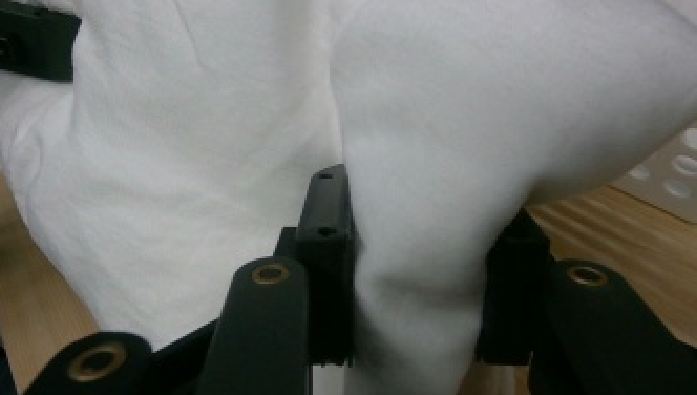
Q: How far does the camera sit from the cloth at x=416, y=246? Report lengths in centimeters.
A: 6.9
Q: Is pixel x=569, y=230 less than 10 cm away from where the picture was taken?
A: nope
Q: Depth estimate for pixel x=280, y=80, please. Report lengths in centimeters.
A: 9.2
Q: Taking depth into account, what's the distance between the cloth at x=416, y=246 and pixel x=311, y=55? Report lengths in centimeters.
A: 4.5
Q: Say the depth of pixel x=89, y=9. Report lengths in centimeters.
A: 14.0
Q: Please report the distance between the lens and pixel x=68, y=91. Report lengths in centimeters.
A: 15.9
